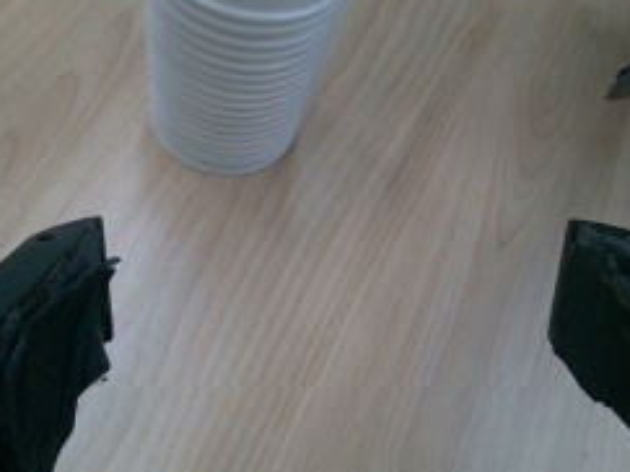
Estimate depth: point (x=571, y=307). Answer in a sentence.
The camera sees point (x=571, y=307) at a depth of 10.0cm.
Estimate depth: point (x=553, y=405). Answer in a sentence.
The camera sees point (x=553, y=405) at a depth of 24.9cm.
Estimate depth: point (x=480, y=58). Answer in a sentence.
The camera sees point (x=480, y=58) at a depth of 33.4cm.
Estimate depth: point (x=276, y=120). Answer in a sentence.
The camera sees point (x=276, y=120) at a depth of 23.6cm.
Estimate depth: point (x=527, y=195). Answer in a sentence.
The camera sees point (x=527, y=195) at a depth of 29.7cm.
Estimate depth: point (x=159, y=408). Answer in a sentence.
The camera sees point (x=159, y=408) at a depth of 20.9cm.
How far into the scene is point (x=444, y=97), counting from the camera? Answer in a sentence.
Along the camera's viewing axis, point (x=444, y=97) is 31.4cm out.
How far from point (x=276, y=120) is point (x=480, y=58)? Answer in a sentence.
The 3D distance between point (x=480, y=58) and point (x=276, y=120) comes to 15.8cm.
